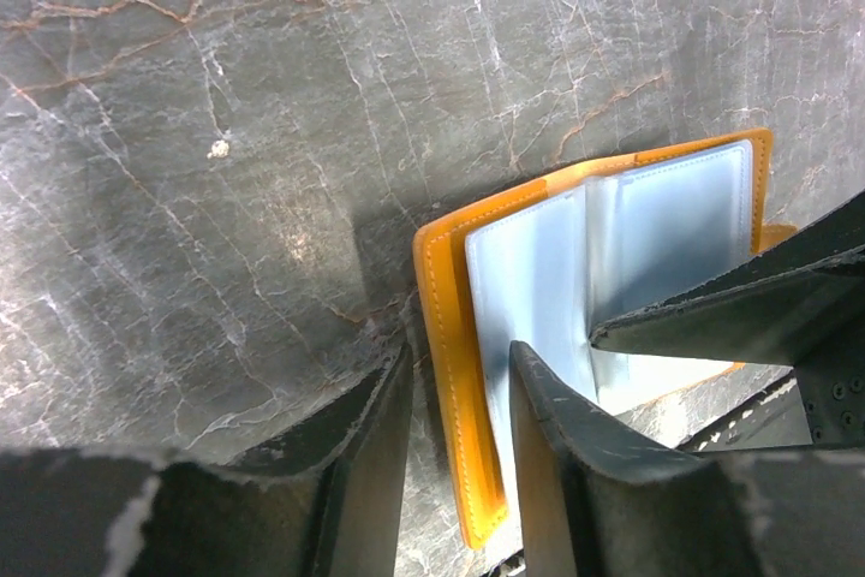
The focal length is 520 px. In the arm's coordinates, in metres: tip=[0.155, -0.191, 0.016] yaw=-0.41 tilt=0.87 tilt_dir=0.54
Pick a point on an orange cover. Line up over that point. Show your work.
Orange cover: at (440, 259)
Going straight down, the gripper lands at: (456, 354)
Error right in the image ≈ -0.004 m
Error up in the image ≈ 0.028 m
Image right, in the arm's axes = (cos(yaw), sin(yaw)) = (cos(-0.41), sin(-0.41)) = (0.917, -0.399)
Image up, in the arm's axes = (-sin(yaw), cos(yaw)) = (0.399, 0.917)
Move = error right × image right + error up × image up = -0.004 × (0.917, -0.399) + 0.028 × (0.399, 0.917) = (0.008, 0.027) m
Goal = tip + move = (0.155, -0.191) + (0.008, 0.027) = (0.163, -0.164) m
Length of the move = √(0.008² + 0.027²) = 0.028 m
Lined up already (within 0.02 m)? 0.028 ≥ 0.02, so no
